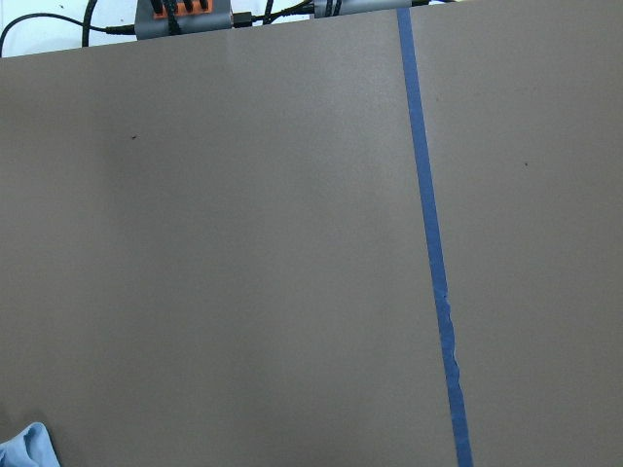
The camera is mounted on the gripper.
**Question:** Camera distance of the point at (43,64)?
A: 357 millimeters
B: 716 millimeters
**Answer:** A

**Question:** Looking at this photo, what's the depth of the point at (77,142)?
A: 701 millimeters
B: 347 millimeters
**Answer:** B

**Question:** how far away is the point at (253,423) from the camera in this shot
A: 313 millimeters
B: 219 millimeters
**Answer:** A

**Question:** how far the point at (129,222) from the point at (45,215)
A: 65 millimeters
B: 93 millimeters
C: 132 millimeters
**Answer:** A

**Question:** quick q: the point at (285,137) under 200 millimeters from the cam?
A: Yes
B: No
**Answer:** B

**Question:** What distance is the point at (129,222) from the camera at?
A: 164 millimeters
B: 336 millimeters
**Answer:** B

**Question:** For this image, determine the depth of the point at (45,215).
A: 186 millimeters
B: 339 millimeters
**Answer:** B

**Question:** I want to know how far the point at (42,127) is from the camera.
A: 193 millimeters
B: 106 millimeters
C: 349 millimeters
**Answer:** C

